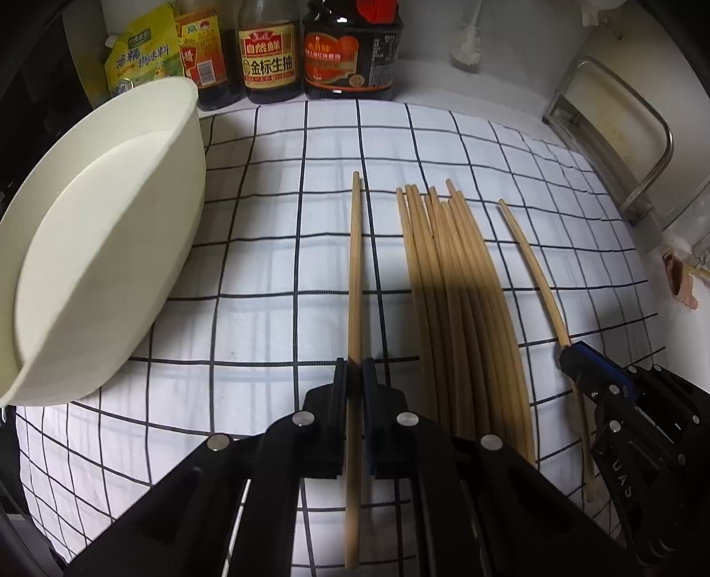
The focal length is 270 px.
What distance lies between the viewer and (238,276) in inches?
5.93

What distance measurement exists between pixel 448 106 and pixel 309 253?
0.923 ft

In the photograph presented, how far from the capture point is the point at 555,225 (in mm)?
191

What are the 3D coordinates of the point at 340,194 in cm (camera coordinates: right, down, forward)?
(-1.0, -7.2, 18.0)

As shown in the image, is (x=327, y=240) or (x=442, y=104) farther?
(x=442, y=104)

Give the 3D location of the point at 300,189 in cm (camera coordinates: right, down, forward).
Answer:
(-3.8, -7.7, 18.0)

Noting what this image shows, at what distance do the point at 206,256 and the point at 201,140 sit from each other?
0.079 m

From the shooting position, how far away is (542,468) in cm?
11.5

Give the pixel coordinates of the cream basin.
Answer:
(102, 249)

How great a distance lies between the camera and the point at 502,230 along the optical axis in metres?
0.182

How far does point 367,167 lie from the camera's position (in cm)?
19.3

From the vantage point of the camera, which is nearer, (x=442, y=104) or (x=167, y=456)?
(x=167, y=456)

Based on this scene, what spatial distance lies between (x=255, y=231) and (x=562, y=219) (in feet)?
0.873

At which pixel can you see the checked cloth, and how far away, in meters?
[275, 231], 0.165 meters

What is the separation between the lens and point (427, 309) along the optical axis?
5.92 inches

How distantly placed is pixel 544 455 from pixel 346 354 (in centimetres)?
14.4

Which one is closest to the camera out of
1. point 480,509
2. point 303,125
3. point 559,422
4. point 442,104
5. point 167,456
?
point 480,509

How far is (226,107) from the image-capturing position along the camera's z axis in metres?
0.237

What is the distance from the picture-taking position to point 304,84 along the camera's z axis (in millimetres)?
229
